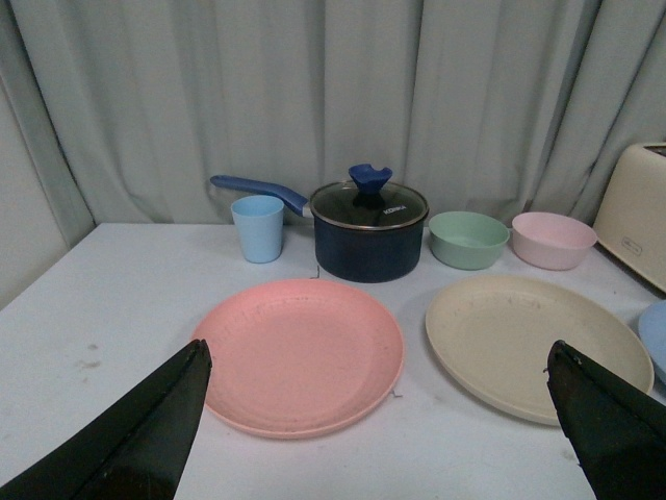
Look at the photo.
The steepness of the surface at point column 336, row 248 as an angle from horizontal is 84°.
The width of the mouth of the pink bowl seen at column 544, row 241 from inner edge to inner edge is 11.3 cm.
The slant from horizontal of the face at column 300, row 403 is 1°.
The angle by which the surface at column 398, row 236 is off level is 83°.
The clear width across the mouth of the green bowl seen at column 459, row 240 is 10.9 cm.
